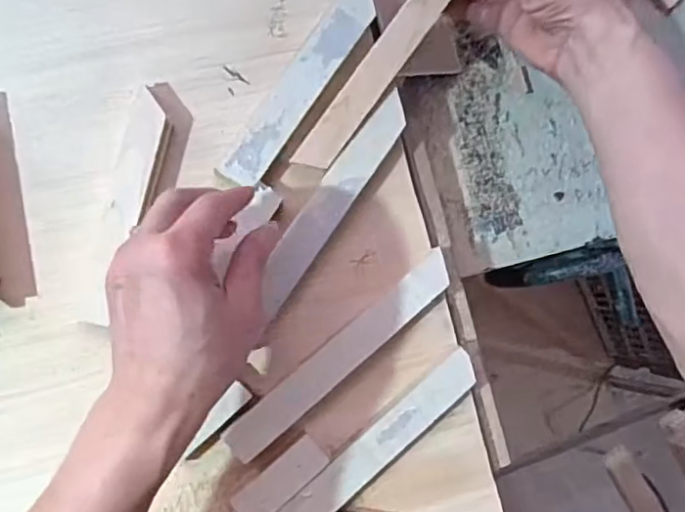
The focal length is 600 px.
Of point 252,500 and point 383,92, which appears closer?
point 252,500

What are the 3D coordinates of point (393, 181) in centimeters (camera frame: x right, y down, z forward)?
(4.0, -5.9, 48.9)

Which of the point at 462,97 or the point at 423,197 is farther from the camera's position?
the point at 462,97

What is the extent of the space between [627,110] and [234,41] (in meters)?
0.291

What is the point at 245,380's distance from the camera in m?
0.439

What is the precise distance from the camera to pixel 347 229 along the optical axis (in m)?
0.481

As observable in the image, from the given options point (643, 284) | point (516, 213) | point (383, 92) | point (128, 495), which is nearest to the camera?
point (128, 495)

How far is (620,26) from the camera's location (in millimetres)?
425

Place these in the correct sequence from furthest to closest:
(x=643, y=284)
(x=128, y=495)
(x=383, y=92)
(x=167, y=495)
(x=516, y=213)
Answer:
(x=516, y=213)
(x=383, y=92)
(x=167, y=495)
(x=643, y=284)
(x=128, y=495)

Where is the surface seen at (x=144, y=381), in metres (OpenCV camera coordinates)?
(-0.103, 0.065, 0.302)

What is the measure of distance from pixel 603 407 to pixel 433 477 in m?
1.115

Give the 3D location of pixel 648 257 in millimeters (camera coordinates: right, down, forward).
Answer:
(181, 2, 371)

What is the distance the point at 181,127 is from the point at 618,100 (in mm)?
310

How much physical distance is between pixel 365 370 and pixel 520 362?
112.5 cm

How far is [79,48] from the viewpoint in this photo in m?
0.455

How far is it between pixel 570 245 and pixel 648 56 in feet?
0.599

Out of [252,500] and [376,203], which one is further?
[376,203]

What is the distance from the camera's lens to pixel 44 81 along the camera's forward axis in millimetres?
449

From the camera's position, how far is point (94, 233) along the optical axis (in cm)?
42.8

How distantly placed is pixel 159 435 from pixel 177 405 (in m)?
0.017

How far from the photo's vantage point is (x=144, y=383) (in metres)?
0.302

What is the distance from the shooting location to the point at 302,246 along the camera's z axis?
454 millimetres

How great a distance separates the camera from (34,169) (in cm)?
43.2
